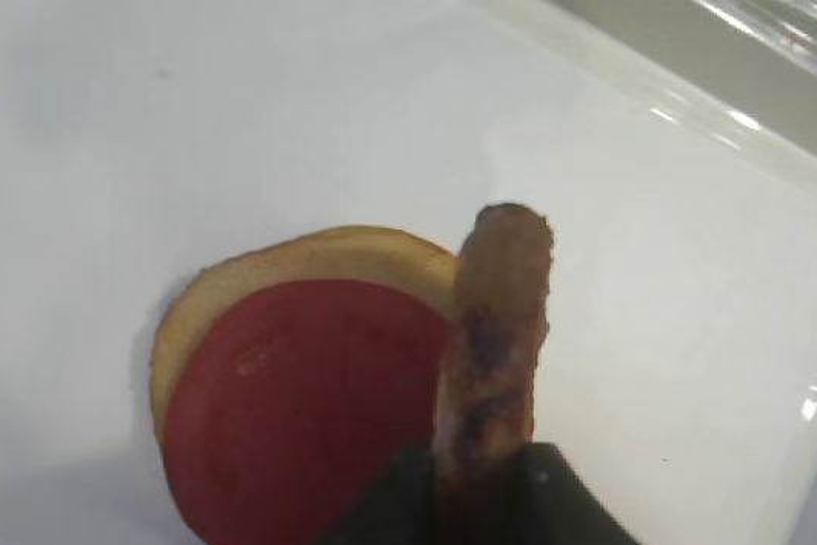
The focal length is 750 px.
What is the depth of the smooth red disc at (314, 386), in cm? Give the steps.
Real size: about 7.7 cm
Opposite edges: (178, 506), (415, 299)
Apparent size = sqrt((415 - 178)^2 + (506 - 299)^2) = 315 px
Depth = focal length * real size / apparent size = 750 * 7.7 / 315 = 18.3 cm
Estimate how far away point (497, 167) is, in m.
0.222
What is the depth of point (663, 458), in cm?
23.3
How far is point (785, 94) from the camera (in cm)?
22.7
